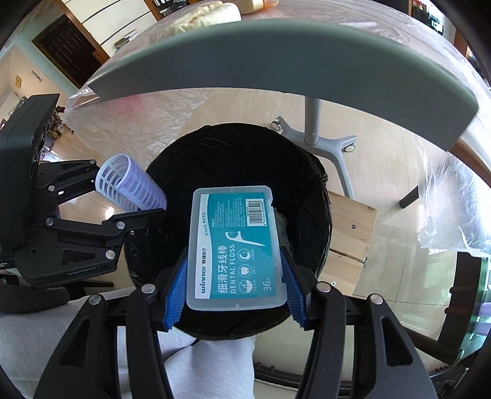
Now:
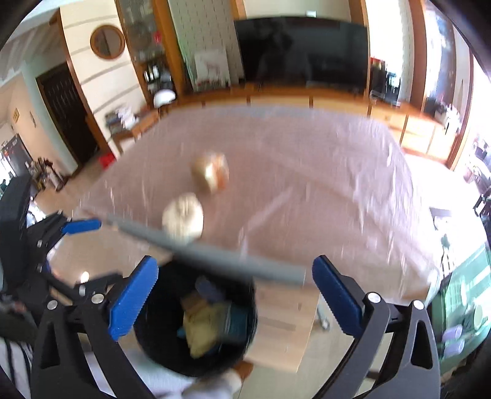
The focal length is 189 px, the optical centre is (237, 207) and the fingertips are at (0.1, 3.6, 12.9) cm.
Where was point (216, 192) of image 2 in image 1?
[261, 10]
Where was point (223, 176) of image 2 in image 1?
[271, 1]
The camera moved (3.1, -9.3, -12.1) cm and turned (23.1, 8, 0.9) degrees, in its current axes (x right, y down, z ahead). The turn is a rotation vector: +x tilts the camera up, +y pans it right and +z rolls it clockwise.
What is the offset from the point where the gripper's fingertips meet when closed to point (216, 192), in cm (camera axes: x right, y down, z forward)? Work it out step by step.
Match in image 1: (261, 10)
Lens distortion: too large to triangulate
Depth ≈ 26.7 cm
Right of the camera = (x - centre x) · depth / focal length = (216 - 237) · 26.7 / 189 = -3.0 cm
Down from the camera = (y - centre y) · depth / focal length = (192 - 207) · 26.7 / 189 = -2.1 cm
From the fingertips = (right, down, depth) - fingertips = (-3.0, -2.1, 26.7) - (0.1, 3.6, 12.9) = (-3.1, -5.7, 13.8) cm
If I closed now, would that point be between the fingertips? no
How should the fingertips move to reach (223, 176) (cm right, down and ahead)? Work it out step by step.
Match in image 1: (271, 1)
Lens distortion: too large to triangulate
Depth ≈ 27.4 cm
Right of the camera = (x - centre x) · depth / focal length = (223 - 237) · 27.4 / 189 = -2.0 cm
Down from the camera = (y - centre y) · depth / focal length = (176 - 207) · 27.4 / 189 = -4.5 cm
From the fingertips = (right, down, depth) - fingertips = (-2.0, -4.5, 27.4) - (0.1, 3.6, 12.9) = (-2.1, -8.1, 14.5) cm
If I closed now, would that point be between the fingertips? no
